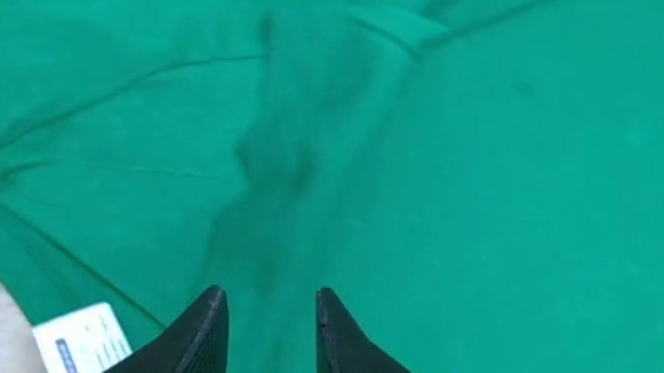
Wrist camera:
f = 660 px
Question: If this photo were printed and then turned round through a full circle, which side would the green cloth at (500, 97) be on, right or left?
[A] right [B] left
Answer: A

Question: If the image were flipped top to bottom before planning, on which side, right or left, would the green cloth at (500, 97) appear?
[A] left [B] right
Answer: B

